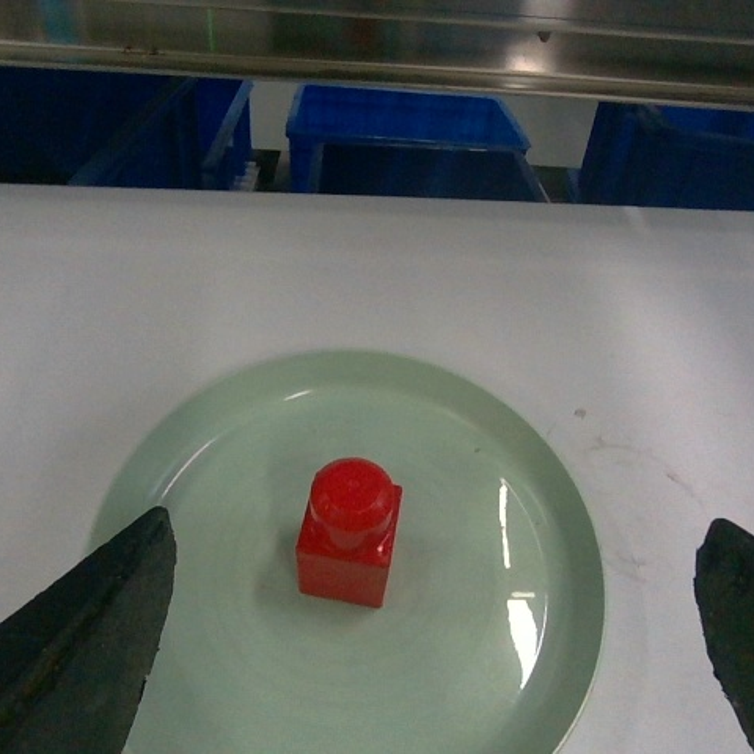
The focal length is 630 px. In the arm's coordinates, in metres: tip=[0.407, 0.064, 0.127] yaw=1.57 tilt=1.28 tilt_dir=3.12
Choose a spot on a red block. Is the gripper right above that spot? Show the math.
Red block: at (349, 533)
Going straight down, the gripper lands at: (385, 751)
Error right in the picture ≈ -0.015 m
Error up in the picture ≈ 0.049 m
Picture right, in the arm's axes = (cos(yaw), sin(yaw)) = (cos(1.57), sin(1.57)) = (0.001, 1.000)
Picture up, in the arm's axes = (-sin(yaw), cos(yaw)) = (-1.000, 0.001)
Move = error right · picture right + error up · picture up = -0.015 · (0.001, 1.000) + 0.049 · (-1.000, 0.001) = (-0.049, -0.015) m
Target = tip + move = (0.407, 0.064) + (-0.049, -0.015) = (0.358, 0.049) m
Length of the move = √((-0.049)² + (-0.015)²) = 0.051 m
Lined up (within 0.02 m)? 0.051 ≥ 0.02, so no
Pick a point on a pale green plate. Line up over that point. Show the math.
Pale green plate: at (509, 442)
Going straight down, the gripper lands at: (385, 751)
Error right in the picture ≈ 0.051 m
Error up in the picture ≈ 0.118 m
Picture right, in the arm's axes = (cos(yaw), sin(yaw)) = (cos(1.57), sin(1.57)) = (0.001, 1.000)
Picture up, in the arm's axes = (-sin(yaw), cos(yaw)) = (-1.000, 0.001)
Move = error right · picture right + error up · picture up = 0.051 · (0.001, 1.000) + 0.118 · (-1.000, 0.001) = (-0.118, 0.051) m
Target = tip + move = (0.407, 0.064) + (-0.118, 0.051) = (0.289, 0.115) m
Length of the move = √((-0.118)² + 0.051²) = 0.129 m
Lined up before moving (within 0.02 m)? 0.129 ≥ 0.02, so no
